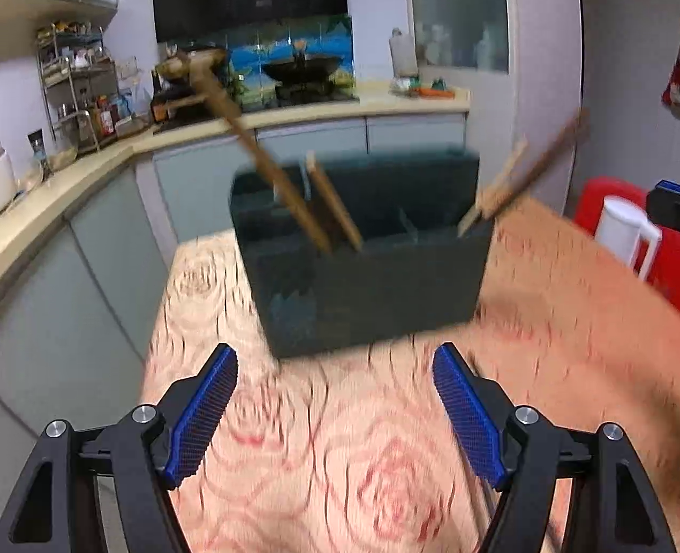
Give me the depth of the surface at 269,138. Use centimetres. 98.7 cm.
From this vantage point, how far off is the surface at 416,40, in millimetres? I'd estimate 1263 mm.
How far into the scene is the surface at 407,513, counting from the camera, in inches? The camera is 7.2 in from the surface at 407,513.
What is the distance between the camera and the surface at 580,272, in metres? Maybe 0.375 m.
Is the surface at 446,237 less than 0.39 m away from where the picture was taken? Yep.
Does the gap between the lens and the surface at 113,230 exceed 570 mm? Yep.
